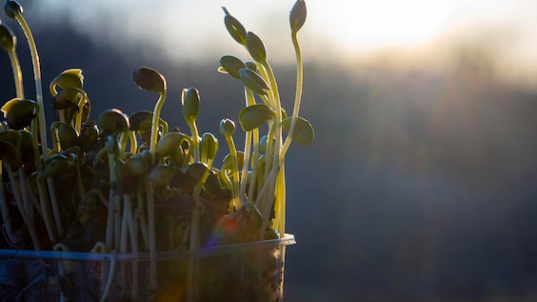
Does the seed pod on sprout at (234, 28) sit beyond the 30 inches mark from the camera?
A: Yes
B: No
B
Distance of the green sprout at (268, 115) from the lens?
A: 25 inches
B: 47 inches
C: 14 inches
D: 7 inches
C
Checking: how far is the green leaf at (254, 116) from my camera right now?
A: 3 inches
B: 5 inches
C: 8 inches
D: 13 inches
D
